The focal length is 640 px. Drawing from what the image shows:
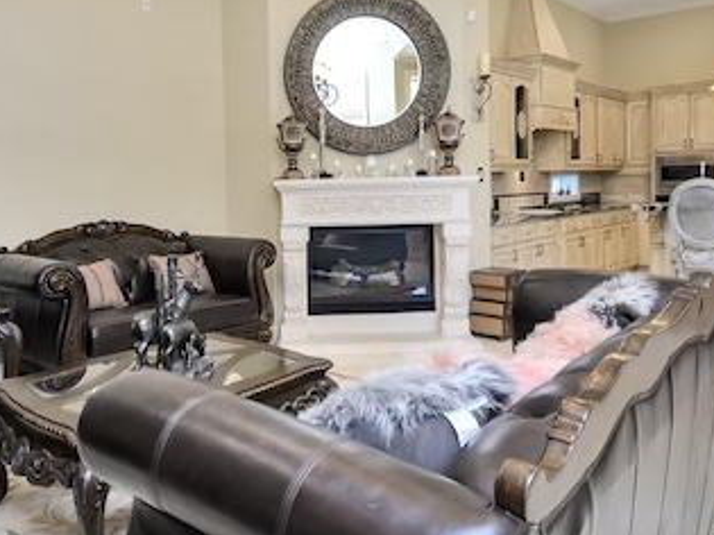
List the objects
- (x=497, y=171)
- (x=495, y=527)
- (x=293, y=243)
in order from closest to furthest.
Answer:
(x=495, y=527), (x=293, y=243), (x=497, y=171)

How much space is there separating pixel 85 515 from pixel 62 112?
9.35 feet

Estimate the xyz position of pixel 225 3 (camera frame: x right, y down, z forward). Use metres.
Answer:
(-1.04, -2.08, 4.74)

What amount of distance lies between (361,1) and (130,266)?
2.62 meters

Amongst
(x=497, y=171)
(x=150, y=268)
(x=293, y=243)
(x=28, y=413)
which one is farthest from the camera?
(x=497, y=171)

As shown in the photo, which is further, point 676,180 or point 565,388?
point 676,180

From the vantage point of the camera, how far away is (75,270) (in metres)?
3.08

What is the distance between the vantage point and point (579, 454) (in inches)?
33.8

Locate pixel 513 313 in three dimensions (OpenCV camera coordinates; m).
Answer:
(0.67, 0.19, 2.97)

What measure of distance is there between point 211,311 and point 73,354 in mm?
843

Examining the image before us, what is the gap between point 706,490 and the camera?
6.07 ft

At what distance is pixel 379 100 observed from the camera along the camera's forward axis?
492cm

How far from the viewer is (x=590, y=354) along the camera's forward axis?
1421mm

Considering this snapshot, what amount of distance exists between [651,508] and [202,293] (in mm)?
3070

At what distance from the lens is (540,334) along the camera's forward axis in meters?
1.97

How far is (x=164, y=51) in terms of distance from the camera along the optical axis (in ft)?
14.4

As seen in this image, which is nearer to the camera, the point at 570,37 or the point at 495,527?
the point at 495,527

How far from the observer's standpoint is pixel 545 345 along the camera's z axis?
1.84 m

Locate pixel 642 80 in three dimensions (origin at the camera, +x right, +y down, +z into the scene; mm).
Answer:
(3608, -2443, 8520)

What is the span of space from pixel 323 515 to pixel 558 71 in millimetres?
6541

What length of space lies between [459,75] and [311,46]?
3.84 feet

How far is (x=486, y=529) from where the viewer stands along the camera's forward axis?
78cm
